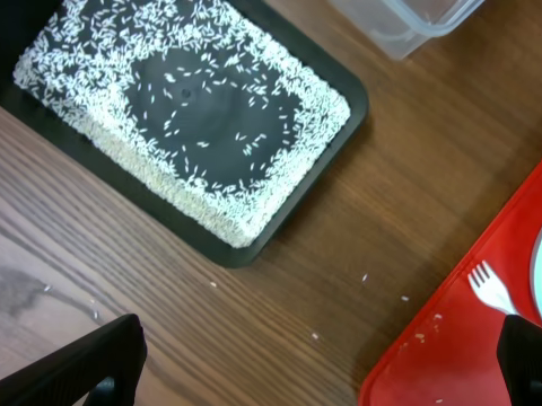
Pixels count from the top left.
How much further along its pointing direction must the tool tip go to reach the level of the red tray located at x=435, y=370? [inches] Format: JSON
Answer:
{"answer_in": 6.9}
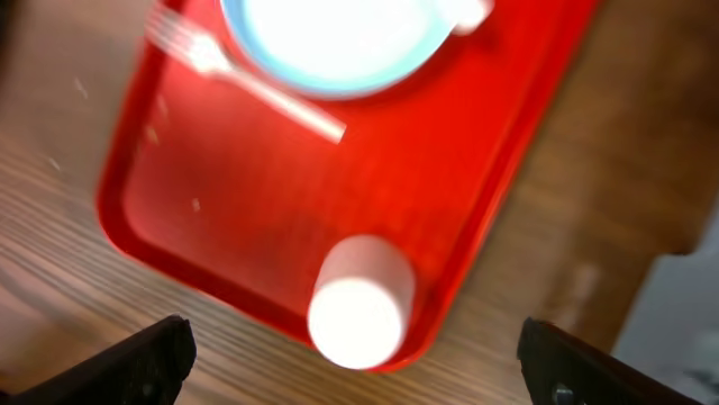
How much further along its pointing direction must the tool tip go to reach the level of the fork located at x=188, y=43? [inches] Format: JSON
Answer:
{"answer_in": 9.7}
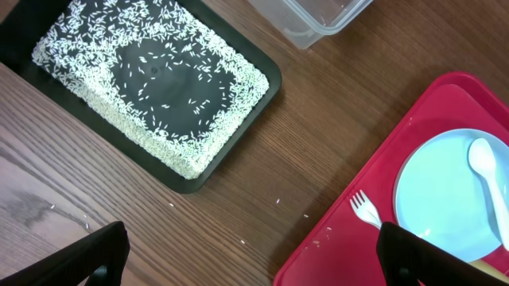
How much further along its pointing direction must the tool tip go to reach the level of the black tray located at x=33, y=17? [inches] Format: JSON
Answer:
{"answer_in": 9.8}
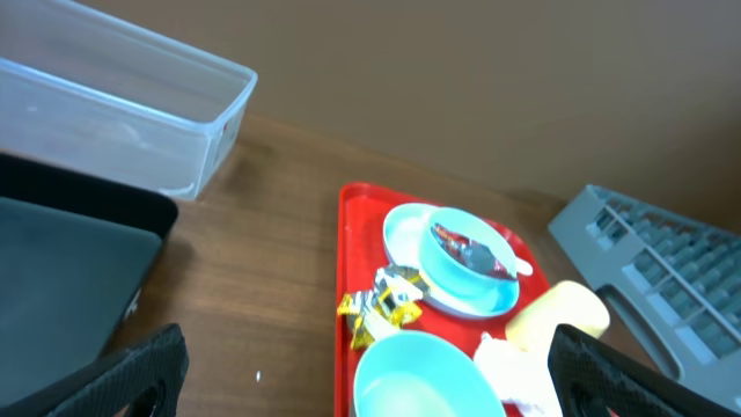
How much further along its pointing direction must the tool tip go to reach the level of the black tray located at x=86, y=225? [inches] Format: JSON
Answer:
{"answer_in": 8.3}
